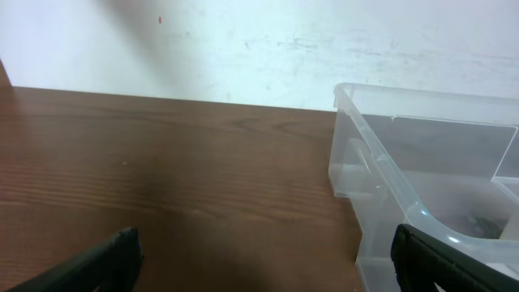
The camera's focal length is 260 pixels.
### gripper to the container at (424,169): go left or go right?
right

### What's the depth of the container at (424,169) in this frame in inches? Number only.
16.5

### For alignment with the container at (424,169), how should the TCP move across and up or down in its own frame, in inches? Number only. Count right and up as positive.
(10.2, -5.7)

